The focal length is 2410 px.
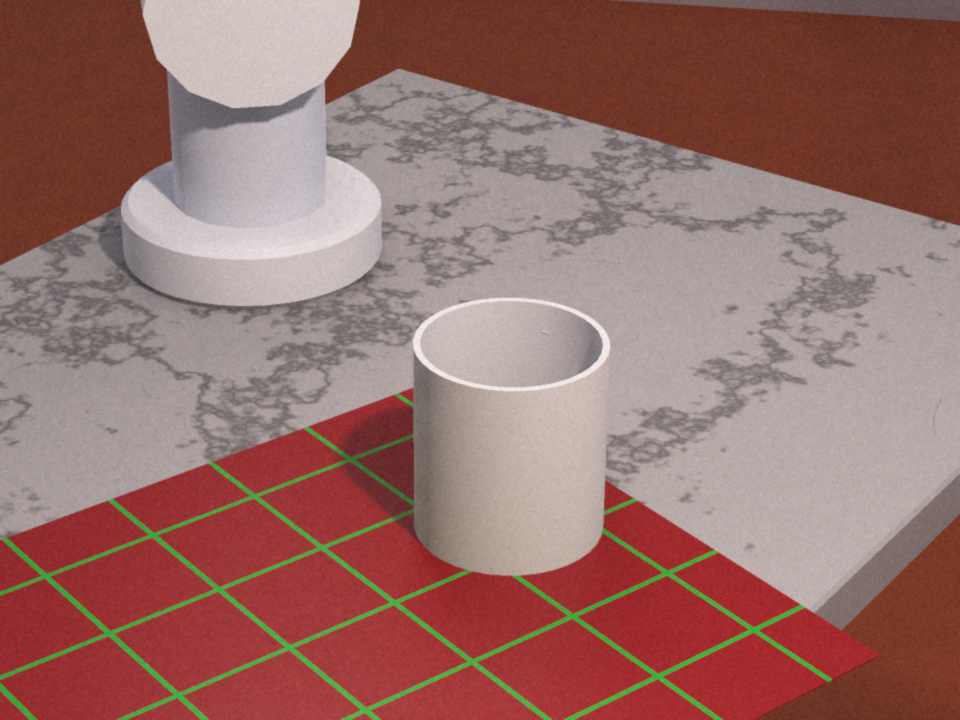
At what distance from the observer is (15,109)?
12.580ft

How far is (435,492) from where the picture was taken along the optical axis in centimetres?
104.4

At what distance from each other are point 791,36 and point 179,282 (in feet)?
9.879

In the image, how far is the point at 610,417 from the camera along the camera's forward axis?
3.837 ft

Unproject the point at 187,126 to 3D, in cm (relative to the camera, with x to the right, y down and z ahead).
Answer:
(-15.3, -12.2, 125.8)

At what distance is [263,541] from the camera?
1.069 m

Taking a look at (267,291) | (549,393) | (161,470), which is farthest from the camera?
(267,291)

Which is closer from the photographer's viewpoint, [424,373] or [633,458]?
[424,373]

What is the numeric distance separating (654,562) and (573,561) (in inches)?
1.40

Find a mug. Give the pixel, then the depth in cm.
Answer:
(510, 444), 101.5 cm

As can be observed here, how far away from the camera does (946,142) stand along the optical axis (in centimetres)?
375.1

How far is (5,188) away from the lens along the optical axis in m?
3.570

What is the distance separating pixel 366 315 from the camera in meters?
1.261

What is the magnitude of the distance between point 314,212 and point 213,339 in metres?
0.099

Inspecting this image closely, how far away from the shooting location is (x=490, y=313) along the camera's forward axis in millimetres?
1077

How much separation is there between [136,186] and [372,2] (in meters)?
3.009

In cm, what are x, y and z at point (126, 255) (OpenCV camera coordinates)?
(-19.1, -5.6, 129.8)
